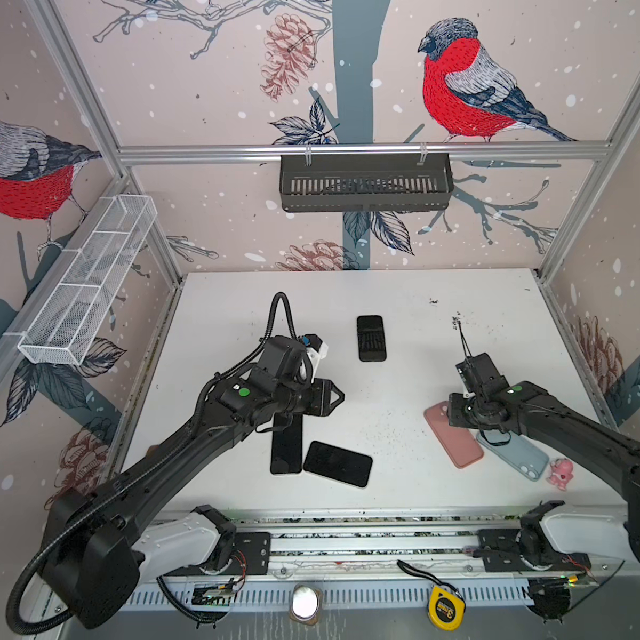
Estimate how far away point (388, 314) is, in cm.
113.2
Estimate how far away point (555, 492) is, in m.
0.825
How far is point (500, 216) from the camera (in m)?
1.124
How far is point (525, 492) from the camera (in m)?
0.837
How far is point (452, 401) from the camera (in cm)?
80.1
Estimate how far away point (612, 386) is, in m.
0.975
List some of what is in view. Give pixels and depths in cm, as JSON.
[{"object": "black phone diagonal", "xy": [372, 346], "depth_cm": 105.3}, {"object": "black wire basket", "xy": [310, 183], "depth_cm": 95.6}, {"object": "black phone upright", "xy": [287, 449], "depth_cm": 87.8}, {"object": "pink toy figure", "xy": [560, 476], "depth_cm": 81.5}, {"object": "black phone lying horizontal", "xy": [337, 468], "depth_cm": 83.2}]
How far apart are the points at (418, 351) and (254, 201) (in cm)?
61.6
